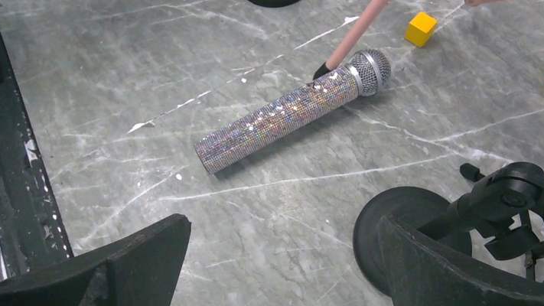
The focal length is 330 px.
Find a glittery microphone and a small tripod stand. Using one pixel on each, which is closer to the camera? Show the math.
Glittery microphone: pixel (358, 79), depth ≈ 35.6 cm
Small tripod stand: pixel (513, 191), depth ≈ 16.0 cm
Compare the depths: 16.0 < 35.6
Closer to the camera: small tripod stand
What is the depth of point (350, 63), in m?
0.362
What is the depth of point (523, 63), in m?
0.400
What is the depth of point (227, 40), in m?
0.433
